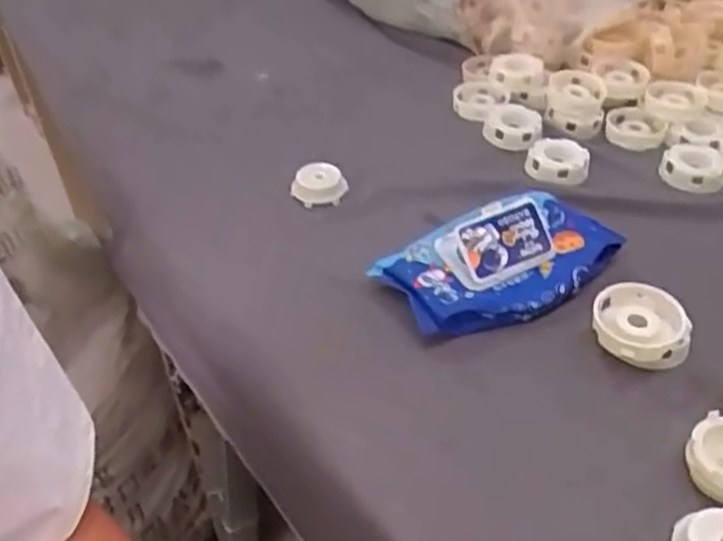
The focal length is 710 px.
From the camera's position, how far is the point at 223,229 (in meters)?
0.661

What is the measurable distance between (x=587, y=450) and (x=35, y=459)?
34.6cm

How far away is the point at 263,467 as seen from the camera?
0.567 m

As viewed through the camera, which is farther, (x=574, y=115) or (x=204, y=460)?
(x=204, y=460)

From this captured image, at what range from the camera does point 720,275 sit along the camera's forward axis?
2.189 feet

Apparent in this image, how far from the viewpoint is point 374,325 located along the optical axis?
592 millimetres

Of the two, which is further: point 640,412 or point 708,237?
point 708,237

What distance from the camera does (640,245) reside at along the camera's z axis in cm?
66.8

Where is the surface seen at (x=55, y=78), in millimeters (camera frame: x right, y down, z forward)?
(-387, -243, 892)

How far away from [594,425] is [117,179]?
51.9cm

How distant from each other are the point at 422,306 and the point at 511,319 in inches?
2.89

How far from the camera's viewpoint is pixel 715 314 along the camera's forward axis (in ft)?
2.219

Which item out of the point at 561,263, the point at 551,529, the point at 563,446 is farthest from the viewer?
the point at 561,263

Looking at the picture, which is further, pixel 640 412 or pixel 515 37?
pixel 515 37

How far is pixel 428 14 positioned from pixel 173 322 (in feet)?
1.629

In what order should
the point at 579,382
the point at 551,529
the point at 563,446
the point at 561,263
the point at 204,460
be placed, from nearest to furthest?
the point at 551,529
the point at 563,446
the point at 579,382
the point at 561,263
the point at 204,460

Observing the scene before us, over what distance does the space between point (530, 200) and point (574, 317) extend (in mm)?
107

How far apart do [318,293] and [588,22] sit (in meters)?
0.503

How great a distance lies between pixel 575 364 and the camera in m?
0.549

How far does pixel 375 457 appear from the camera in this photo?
1.564 ft

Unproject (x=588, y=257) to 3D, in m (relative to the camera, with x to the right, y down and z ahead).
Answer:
(0.189, -0.011, 0.588)

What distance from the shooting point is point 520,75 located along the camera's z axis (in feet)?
2.550

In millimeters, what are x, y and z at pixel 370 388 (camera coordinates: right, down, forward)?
(7, 90, 535)
